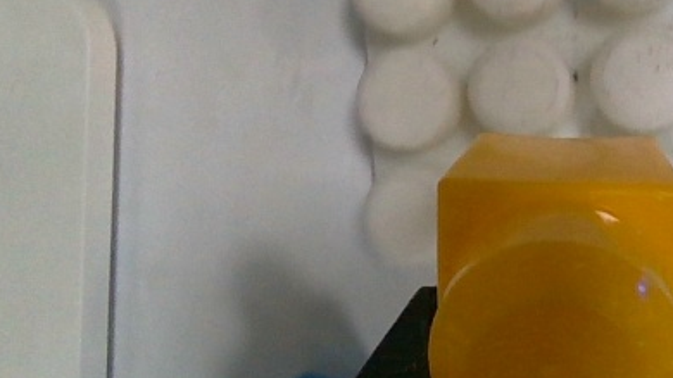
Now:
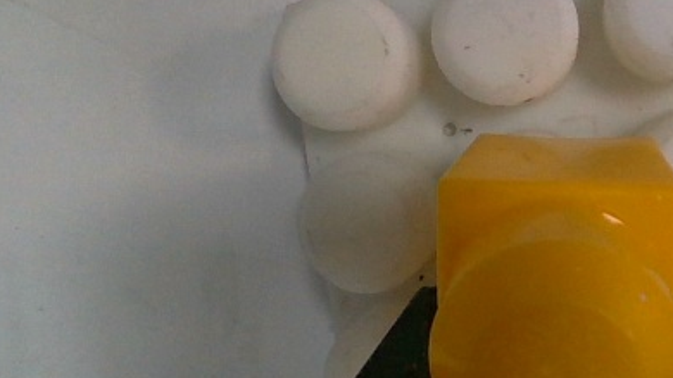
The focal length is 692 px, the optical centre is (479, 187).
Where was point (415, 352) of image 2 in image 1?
on the gripper
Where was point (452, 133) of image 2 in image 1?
out of view
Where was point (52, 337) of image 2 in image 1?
[163, 100]
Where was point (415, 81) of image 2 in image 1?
out of view
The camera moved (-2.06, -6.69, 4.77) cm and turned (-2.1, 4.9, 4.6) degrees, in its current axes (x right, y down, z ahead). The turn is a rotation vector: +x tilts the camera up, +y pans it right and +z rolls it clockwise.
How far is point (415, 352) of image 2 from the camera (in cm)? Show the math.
Match in image 1: it moves with the camera, so can't triangulate
Depth by eye ≈ 8.1 cm
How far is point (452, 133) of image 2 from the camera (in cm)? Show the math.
Match in image 1: out of view, so can't triangulate
Depth by eye ≈ 14.0 cm
